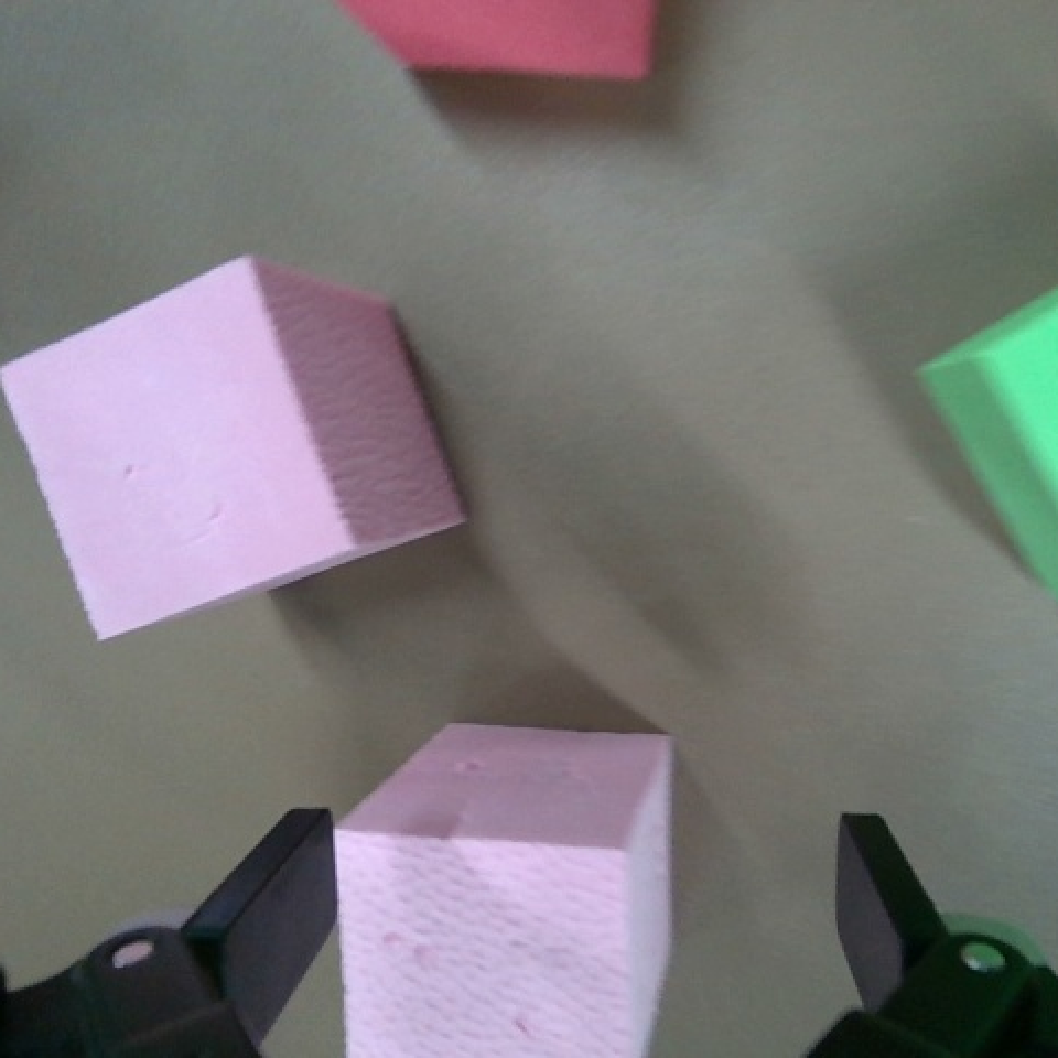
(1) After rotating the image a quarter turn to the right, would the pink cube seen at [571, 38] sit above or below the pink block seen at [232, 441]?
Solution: Below.
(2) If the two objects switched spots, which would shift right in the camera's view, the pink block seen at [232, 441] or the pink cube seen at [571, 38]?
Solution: The pink block.
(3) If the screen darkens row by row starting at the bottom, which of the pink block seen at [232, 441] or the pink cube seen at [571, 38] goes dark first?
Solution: The pink block.
